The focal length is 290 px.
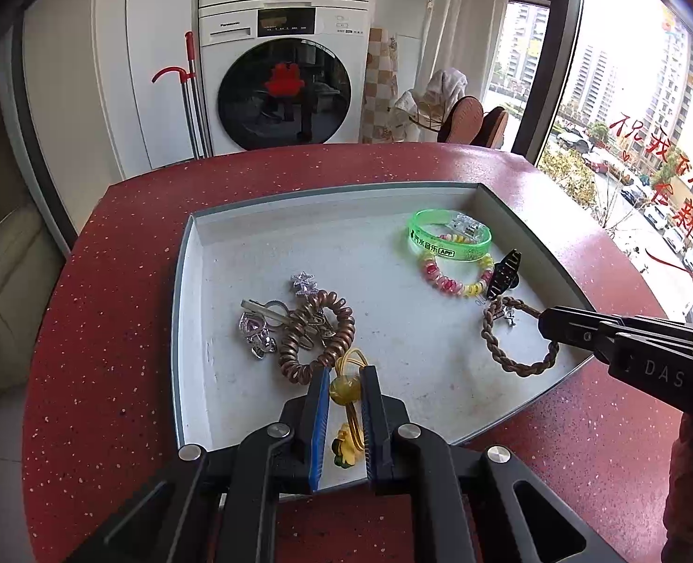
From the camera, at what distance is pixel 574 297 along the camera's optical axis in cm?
19.0

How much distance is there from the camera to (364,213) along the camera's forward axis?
264 millimetres

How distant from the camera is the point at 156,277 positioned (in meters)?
0.209

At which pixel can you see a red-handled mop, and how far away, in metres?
[188,97], 0.620 metres

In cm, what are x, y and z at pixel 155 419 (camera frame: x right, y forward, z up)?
(-11.8, 13.4, -8.2)

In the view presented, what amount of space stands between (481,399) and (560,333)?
64 mm

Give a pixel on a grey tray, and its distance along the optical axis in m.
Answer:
(192,280), 0.188 m

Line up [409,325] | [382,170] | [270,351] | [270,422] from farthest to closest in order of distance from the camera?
1. [382,170]
2. [409,325]
3. [270,351]
4. [270,422]

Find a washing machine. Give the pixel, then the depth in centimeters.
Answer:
(286, 74), 81.9 centimeters

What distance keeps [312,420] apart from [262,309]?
111mm

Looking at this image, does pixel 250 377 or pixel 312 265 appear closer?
pixel 250 377

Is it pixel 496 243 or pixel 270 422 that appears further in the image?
pixel 496 243

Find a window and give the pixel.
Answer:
[647,121]

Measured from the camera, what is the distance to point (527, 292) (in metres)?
0.219

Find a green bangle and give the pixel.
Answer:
[449,246]

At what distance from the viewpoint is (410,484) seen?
59mm

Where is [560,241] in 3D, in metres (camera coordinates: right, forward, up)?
(0.270, 0.292, 0.056)

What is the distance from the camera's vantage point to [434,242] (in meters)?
0.217

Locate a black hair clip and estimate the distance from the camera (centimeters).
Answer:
[504, 273], 20.4 centimeters

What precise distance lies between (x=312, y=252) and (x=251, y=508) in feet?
0.652

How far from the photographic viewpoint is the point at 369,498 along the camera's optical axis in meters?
0.119

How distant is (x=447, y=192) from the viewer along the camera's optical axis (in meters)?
0.278

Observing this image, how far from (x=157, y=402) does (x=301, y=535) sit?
117mm
